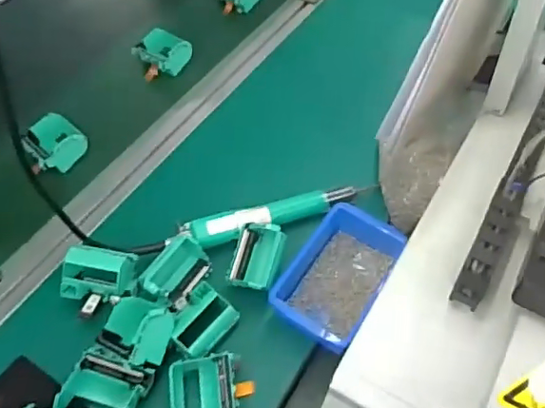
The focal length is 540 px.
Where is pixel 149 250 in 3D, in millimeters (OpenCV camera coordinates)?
(-138, 52, 649)

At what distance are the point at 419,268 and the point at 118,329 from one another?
316 mm

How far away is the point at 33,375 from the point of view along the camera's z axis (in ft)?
1.949

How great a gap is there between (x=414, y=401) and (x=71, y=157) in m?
0.536

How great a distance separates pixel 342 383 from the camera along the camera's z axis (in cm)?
45.6

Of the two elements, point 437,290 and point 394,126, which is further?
point 394,126

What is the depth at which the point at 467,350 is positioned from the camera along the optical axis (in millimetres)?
460

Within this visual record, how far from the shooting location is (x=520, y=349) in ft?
1.423

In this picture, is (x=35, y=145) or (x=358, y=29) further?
(x=358, y=29)

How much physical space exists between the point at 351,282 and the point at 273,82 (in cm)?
34.9

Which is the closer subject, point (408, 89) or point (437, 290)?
point (437, 290)

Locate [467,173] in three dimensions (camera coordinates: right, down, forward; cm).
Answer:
(21.0, -3.2, 55.6)

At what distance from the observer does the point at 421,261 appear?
1.656 ft

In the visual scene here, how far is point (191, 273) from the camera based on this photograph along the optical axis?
0.630 metres

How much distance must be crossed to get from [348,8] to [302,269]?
1.589 ft

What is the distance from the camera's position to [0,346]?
0.618 meters

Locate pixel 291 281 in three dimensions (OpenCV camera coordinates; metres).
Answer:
(0.023, 0.084, 0.605)

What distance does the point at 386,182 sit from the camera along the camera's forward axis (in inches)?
26.23

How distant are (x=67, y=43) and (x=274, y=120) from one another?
535 millimetres

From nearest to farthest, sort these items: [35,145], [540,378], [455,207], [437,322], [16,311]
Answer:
1. [540,378]
2. [437,322]
3. [455,207]
4. [16,311]
5. [35,145]

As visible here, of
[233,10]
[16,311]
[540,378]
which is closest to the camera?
[540,378]

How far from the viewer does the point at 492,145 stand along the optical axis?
22.43 inches
